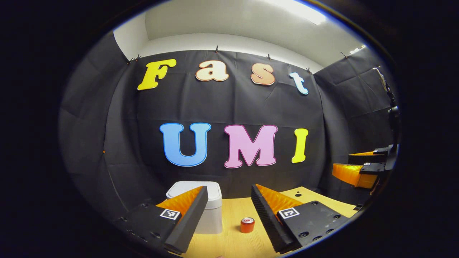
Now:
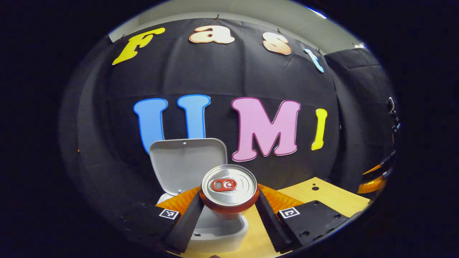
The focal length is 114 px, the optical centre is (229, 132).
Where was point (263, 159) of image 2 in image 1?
[247, 167]
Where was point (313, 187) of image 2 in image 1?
[296, 194]
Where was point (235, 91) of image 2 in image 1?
[227, 120]
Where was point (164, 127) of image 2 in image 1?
[180, 143]
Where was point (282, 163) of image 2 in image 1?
[265, 171]
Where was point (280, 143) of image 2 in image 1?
[260, 157]
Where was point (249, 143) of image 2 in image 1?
[236, 155]
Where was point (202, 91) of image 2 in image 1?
[206, 120]
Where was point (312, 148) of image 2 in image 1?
[293, 161]
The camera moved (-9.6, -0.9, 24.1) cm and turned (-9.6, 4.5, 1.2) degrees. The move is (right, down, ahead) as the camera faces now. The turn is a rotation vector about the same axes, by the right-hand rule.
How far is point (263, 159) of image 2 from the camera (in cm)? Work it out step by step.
In image 1: (247, 167)
Lens distortion: too large to triangulate
Depth by eye ≈ 53.3 cm
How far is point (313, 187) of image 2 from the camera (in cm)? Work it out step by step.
In image 1: (296, 194)
Lens distortion: too large to triangulate
Depth by eye ≈ 56.6 cm
